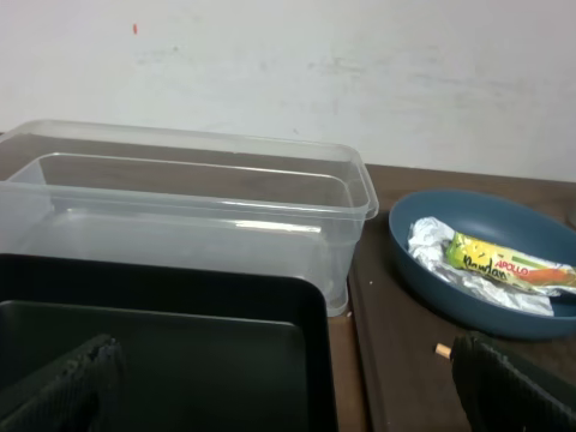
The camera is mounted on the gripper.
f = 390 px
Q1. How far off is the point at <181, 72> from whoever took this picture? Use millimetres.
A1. Its depth is about 554 mm.

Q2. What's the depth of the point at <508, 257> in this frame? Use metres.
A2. Around 0.369 m.

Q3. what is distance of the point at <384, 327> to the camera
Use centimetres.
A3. That's 32.0 cm.

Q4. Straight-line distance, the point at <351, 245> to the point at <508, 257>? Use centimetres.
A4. About 17.6 cm.

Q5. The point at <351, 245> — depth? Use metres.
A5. Approximately 0.300 m.

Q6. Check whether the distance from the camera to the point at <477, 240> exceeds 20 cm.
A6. yes

